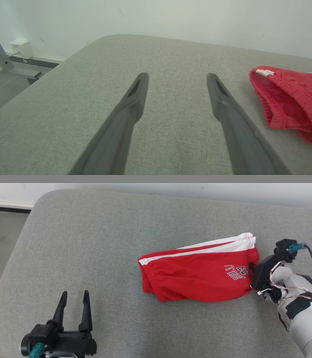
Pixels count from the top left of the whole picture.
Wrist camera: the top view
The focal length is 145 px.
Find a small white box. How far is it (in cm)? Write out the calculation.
Pixel: (21, 47)
Endpoints: (18, 38), (26, 58)
Span in pixels = √((26 - 18)² + (58 - 38)²) = 22 px
Real span ≈ 11.5 cm
Distance = focal length × real span / span in pixels = 145 × 11.5 / 22 = 75.8 cm
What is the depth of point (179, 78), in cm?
27.3
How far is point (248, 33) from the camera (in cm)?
57.9
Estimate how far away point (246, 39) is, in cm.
59.4
